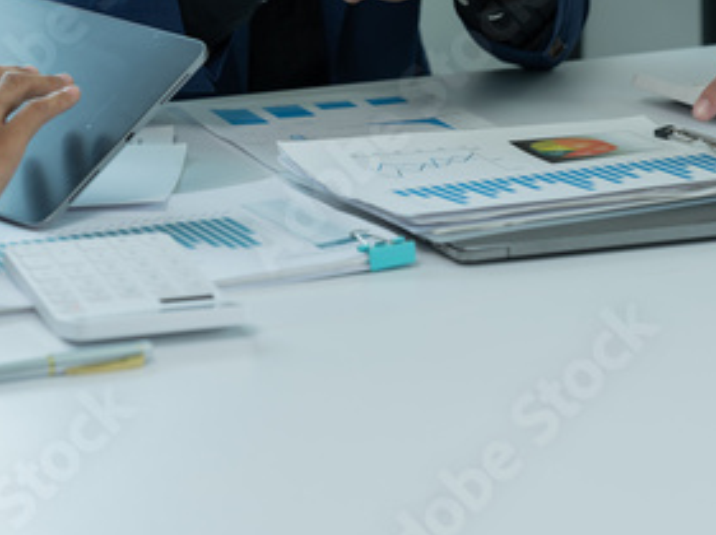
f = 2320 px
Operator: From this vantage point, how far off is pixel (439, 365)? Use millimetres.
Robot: 1058 millimetres
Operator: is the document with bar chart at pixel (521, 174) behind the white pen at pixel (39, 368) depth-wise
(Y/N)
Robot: Y
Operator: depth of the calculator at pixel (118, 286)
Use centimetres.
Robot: 108.9 centimetres
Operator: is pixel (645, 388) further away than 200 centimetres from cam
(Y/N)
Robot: N
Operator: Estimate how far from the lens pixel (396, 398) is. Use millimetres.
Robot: 1028 millimetres
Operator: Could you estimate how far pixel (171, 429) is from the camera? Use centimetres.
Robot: 99.6 centimetres
